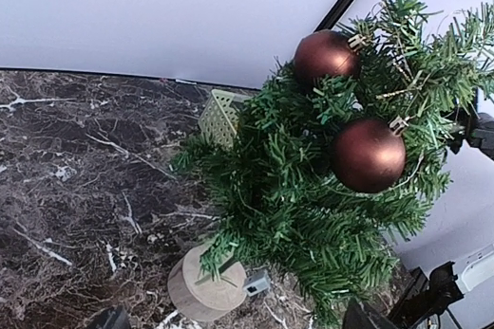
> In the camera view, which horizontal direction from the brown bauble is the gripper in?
left
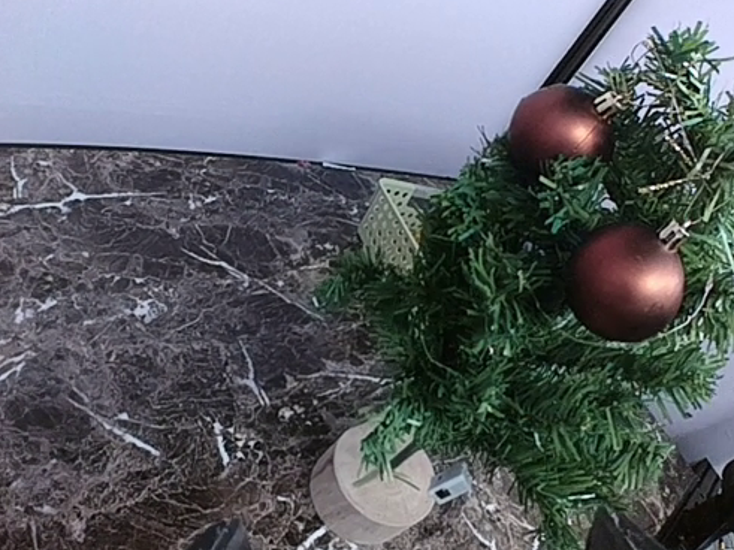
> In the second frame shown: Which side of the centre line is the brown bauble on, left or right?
right
